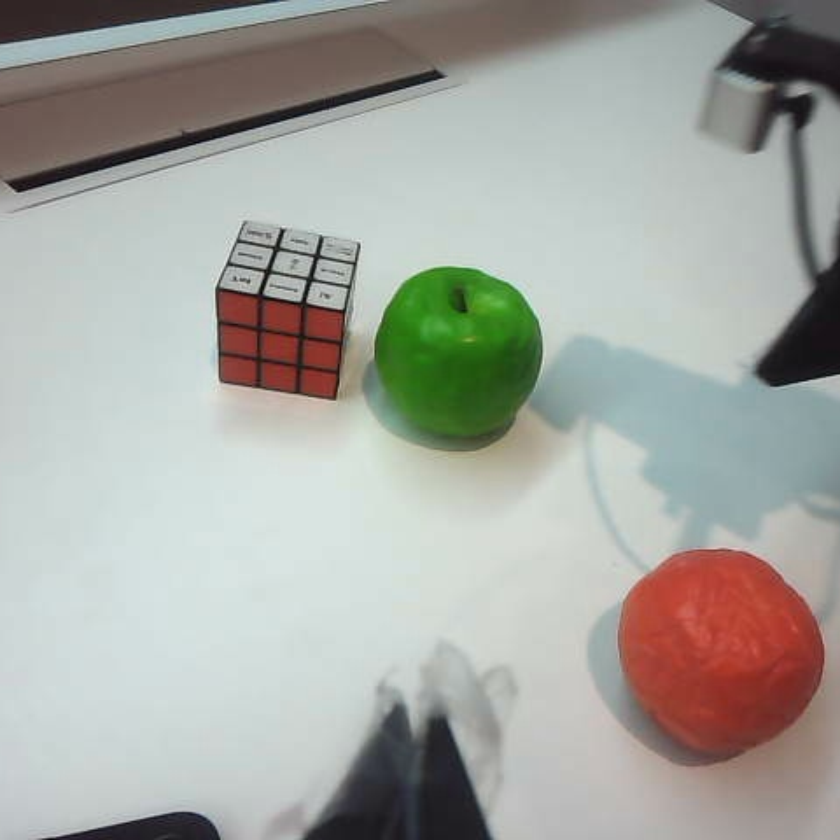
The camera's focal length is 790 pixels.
Left of the end effector or right of it, where's the cube at 287,279?
A. right
B. left
Answer: B
What lateral offset separates the wrinkled orange-red fruit at 723,655 from the gripper's fingertips?
A. 86 mm left
B. 86 mm right
Answer: B
I need to know whether the apple at 459,340 is less than 170 mm from the hand's fingertips.
A. Yes
B. No
Answer: B
Teleop check — nudging the hand 70 mm forward, would it still be short of the wrinkled orange-red fruit at 723,655?
A. Yes
B. No
Answer: A
